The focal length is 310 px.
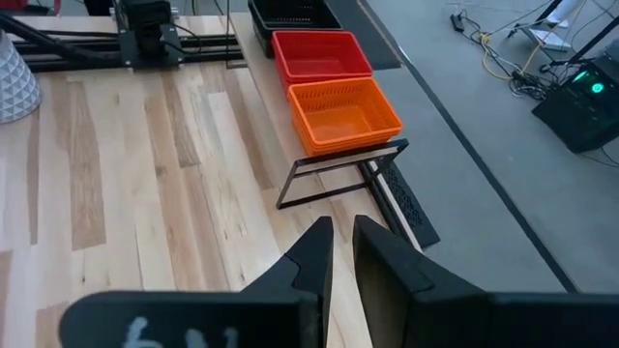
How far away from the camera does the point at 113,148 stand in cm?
58.7

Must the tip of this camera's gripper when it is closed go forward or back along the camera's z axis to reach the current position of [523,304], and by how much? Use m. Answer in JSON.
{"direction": "back", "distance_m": 0.074}

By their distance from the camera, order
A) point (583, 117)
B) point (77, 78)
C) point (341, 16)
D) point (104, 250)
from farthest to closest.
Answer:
1. point (341, 16)
2. point (583, 117)
3. point (77, 78)
4. point (104, 250)

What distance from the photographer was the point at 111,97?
64.6cm

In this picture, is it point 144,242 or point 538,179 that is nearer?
point 144,242

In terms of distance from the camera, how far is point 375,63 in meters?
2.391

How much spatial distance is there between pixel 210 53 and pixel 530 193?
81.97 inches

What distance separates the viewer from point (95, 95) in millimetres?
638

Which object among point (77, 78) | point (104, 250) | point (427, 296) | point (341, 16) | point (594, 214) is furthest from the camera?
point (341, 16)

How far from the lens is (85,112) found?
0.613m

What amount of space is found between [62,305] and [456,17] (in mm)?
3616

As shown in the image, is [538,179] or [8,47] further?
[538,179]

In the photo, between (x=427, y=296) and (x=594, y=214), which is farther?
(x=594, y=214)

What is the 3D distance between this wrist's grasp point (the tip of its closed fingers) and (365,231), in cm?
2.0

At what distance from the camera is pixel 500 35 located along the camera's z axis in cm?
308.8

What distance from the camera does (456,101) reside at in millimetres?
2365

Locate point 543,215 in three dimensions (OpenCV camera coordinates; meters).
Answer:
(1.411, 0.240, 1.913)

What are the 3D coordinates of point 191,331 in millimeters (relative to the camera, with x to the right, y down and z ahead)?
(-14, 17, 35)

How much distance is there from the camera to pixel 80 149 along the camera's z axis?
57.1 centimetres

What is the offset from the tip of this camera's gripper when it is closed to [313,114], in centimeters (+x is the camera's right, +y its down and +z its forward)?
(-0.9, -12.1, 41.7)

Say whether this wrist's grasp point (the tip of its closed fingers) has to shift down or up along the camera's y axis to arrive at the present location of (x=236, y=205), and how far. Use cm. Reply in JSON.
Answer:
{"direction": "down", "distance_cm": 3.6}

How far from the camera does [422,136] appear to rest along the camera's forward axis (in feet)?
6.764

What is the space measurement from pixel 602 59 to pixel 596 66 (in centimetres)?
10.0

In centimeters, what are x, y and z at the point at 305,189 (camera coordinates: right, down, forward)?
(-1.6, 2.8, 63.7)

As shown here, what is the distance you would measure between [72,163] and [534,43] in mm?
3882

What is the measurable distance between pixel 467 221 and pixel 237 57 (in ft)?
5.047

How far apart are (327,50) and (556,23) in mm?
3832
